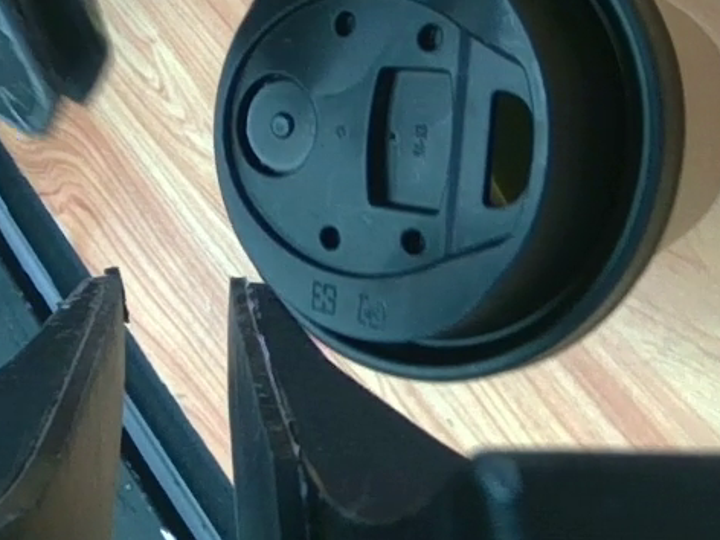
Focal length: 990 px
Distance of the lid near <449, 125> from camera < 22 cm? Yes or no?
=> yes
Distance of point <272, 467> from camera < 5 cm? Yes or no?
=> no
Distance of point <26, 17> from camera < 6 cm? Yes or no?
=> no
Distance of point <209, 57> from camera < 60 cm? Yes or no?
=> yes
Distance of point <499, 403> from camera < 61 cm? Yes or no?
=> yes
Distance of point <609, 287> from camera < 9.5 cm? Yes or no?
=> no
